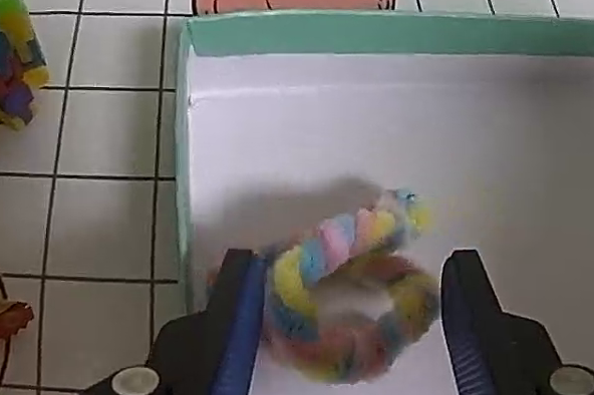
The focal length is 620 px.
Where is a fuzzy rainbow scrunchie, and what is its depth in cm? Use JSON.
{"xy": [352, 247], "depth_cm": 12.9}
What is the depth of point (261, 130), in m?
0.17
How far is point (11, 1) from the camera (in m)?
0.14
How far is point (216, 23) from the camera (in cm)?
15.5
